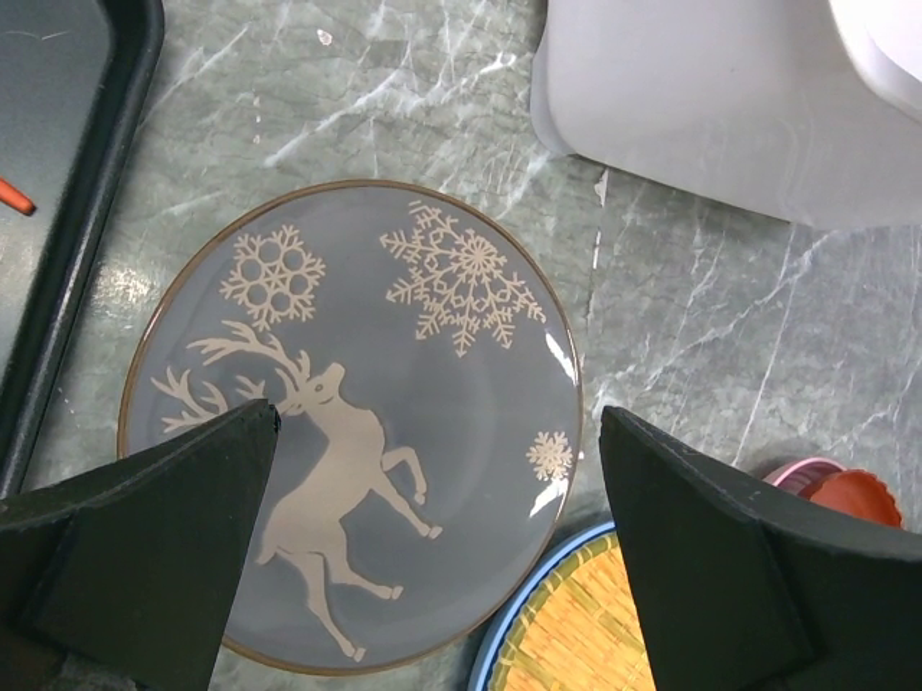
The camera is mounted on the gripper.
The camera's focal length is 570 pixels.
Horizontal alignment with the black tray located at (58,144) requires moving which way, left or right? Answer in a sentence. Relative to the gripper, the black tray located at (58,144) is on the left.
In the direction the gripper is pointing, how far off is the black tray located at (58,144)? Answer in a sentence. Moving straight along its axis, the tool tip reaches the level of the black tray located at (58,144) after 10.1 cm.
